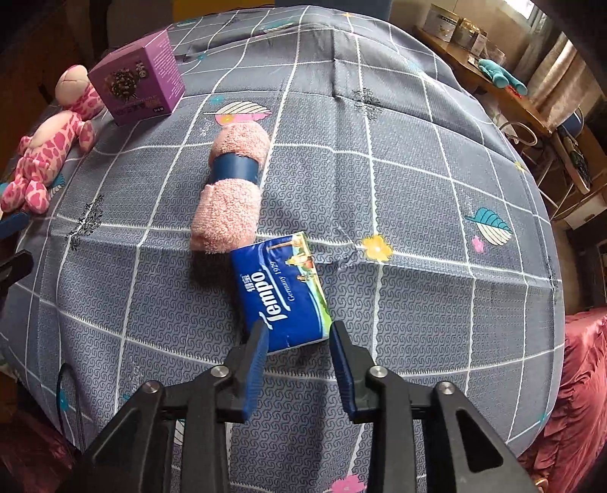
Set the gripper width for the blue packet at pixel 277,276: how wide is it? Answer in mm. The blue packet at pixel 277,276: about 51 millimetres.
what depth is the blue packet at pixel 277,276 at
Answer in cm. About 14.7 centimetres from the camera.
